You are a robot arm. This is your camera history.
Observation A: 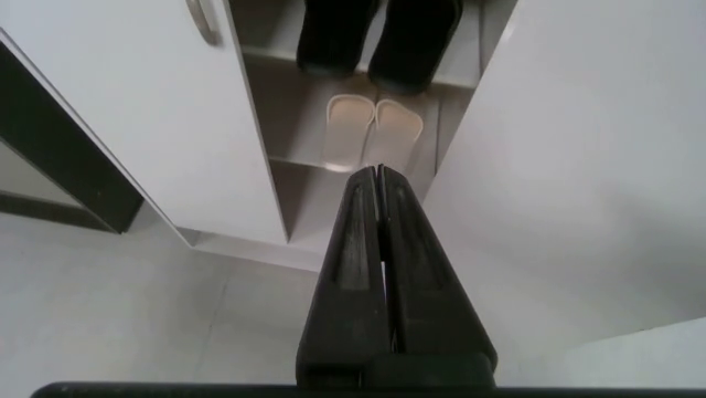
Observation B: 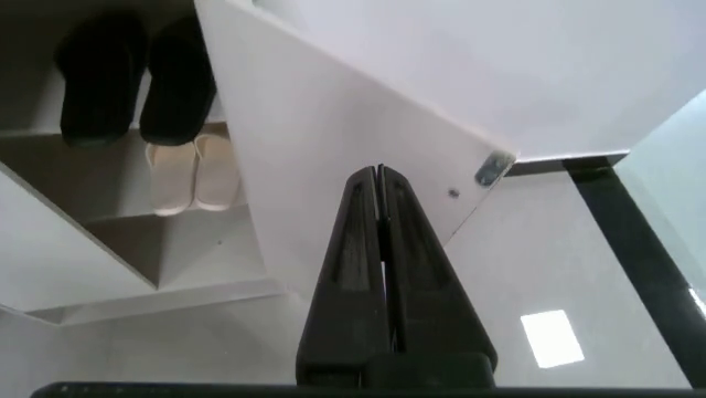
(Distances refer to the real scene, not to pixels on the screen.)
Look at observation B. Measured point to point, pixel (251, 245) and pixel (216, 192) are 22 centimetres apart.
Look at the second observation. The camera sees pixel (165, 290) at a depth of 82 centimetres.
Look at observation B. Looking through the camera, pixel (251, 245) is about 86 centimetres away.
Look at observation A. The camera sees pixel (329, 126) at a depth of 65 centimetres.
